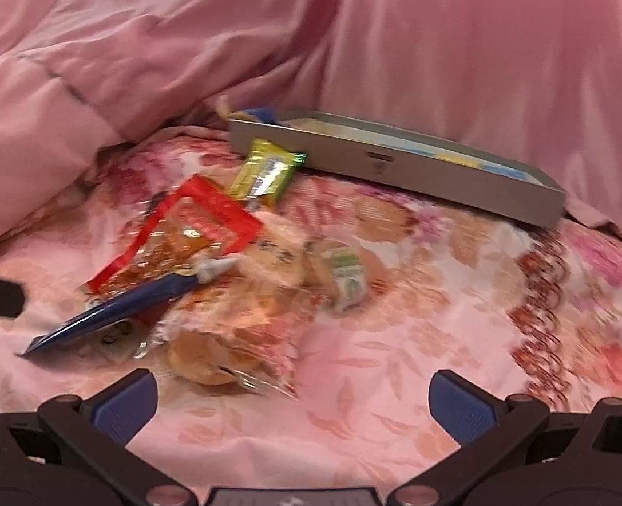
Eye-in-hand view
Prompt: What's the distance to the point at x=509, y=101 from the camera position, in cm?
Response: 54.3 centimetres.

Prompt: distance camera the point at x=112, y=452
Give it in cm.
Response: 6.2 centimetres.

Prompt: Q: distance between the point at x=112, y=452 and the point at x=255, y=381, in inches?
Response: 6.7 inches.

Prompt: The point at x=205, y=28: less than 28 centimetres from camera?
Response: No.

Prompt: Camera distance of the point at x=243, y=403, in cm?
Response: 23.4 centimetres.

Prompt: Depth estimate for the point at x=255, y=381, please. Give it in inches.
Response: 9.0 inches.

